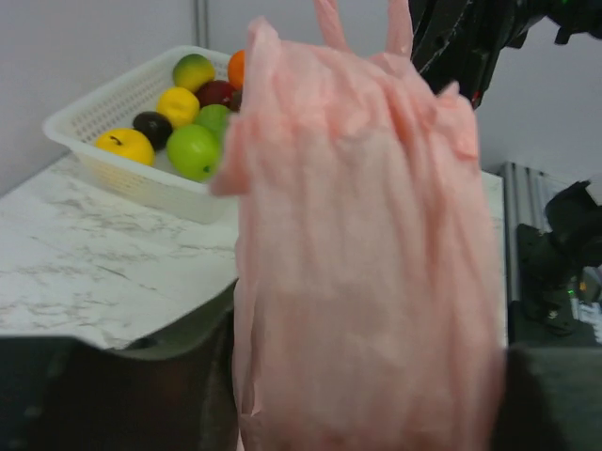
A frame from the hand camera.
### Is the spot at pixel (382,244) in excess of 4.9 cm from the lens?
1. Yes
2. No
1

### Range to the spot at pixel (204,313)?
1. 5.6 cm
2. 1.9 cm
3. 9.5 cm
4. 3.3 cm
3

### how far behind the spot at pixel (440,332), depth-wise, is the spot at pixel (41,140)?
1. 174.5 cm
2. 48.4 cm
3. 91.9 cm
4. 25.5 cm
2

### How far back from the lens is the spot at pixel (212,244)?
1. 50.5 cm
2. 33.3 cm
3. 22.0 cm
1

### Looking at this photo, what's the depth of the spot at pixel (443,334)?
1. 6.8 cm
2. 3.3 cm
1

